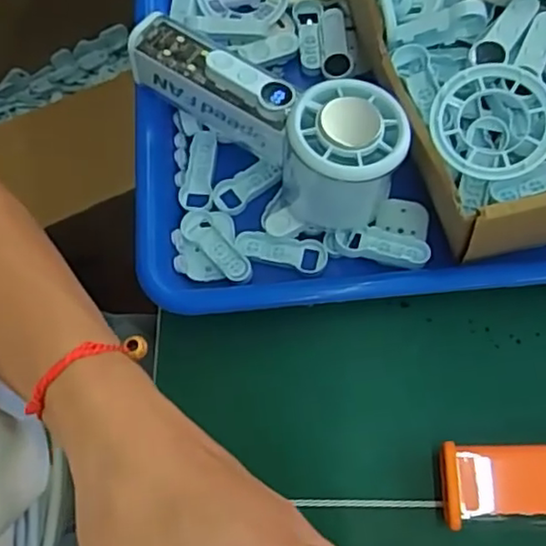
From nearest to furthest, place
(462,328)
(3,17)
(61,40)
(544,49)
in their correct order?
(544,49) → (462,328) → (3,17) → (61,40)

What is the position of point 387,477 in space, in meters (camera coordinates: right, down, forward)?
(0.057, 0.103, 0.321)

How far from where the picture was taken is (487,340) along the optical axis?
1.113ft

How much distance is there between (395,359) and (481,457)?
2.63 inches

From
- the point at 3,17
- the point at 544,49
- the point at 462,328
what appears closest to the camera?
the point at 544,49

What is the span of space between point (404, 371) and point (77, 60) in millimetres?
720

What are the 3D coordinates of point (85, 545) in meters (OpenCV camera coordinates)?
(-0.060, 0.087, 0.206)

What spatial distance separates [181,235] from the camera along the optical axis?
1.165 feet

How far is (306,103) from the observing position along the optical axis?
1.001 feet

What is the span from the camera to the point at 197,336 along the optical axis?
1.092ft

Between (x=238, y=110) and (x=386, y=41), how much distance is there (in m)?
0.083

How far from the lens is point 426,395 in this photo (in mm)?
332

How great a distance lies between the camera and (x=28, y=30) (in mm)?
800

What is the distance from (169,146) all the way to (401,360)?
178mm

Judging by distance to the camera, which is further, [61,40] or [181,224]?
[61,40]

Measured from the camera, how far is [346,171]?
0.291 m

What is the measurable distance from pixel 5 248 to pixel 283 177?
15.5 centimetres

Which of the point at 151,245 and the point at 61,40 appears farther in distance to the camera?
the point at 61,40

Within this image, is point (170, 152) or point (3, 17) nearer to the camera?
point (170, 152)

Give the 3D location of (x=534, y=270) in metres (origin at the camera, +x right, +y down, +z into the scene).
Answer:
(0.132, -0.001, 0.321)

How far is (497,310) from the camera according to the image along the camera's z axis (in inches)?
13.46

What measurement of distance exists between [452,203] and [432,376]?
97 millimetres

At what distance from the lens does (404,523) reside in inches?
12.64
